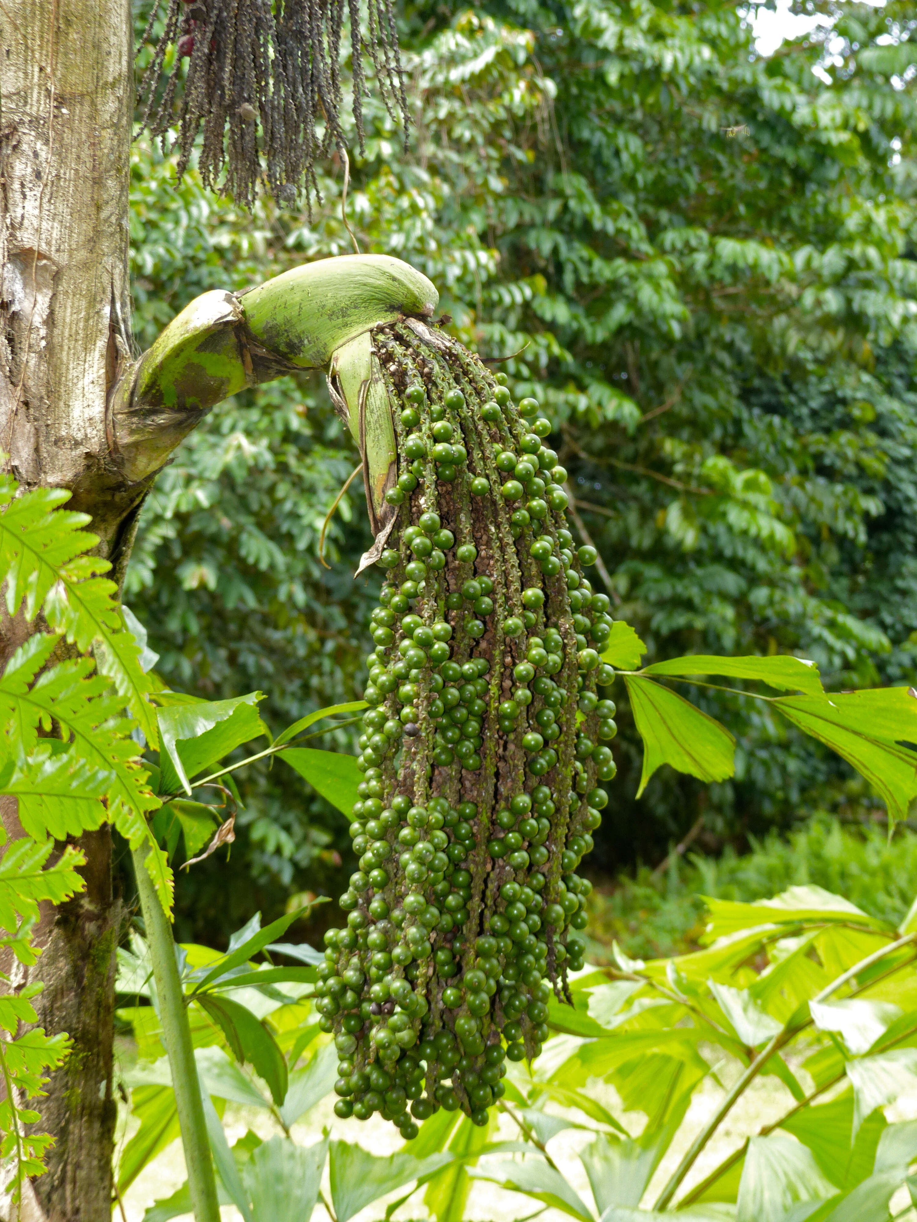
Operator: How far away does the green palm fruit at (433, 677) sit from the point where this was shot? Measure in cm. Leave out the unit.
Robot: 86.4
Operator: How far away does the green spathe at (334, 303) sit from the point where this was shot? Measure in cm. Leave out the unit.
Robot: 89.6
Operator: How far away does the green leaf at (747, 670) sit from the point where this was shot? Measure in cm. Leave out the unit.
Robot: 100.5
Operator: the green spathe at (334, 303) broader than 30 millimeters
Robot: yes
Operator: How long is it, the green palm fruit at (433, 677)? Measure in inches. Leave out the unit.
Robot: 23.5
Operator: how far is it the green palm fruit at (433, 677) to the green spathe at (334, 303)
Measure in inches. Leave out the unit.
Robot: 10.5
